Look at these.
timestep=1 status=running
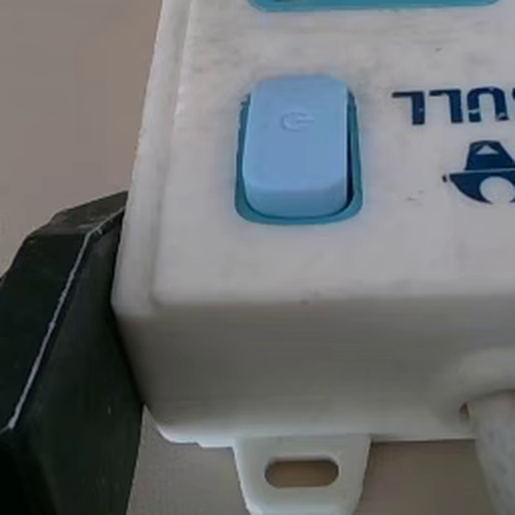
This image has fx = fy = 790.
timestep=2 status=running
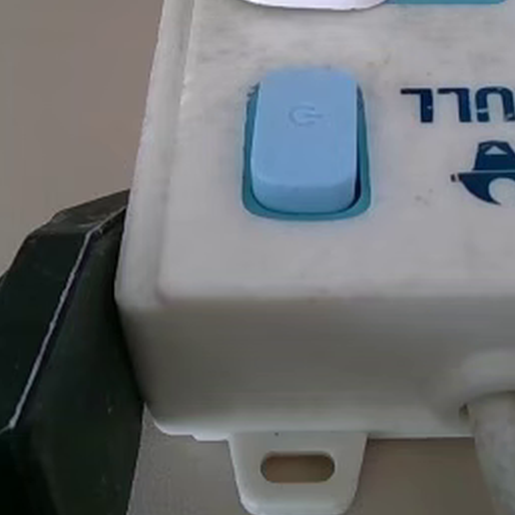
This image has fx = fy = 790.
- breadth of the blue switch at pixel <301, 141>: 1.2 cm.
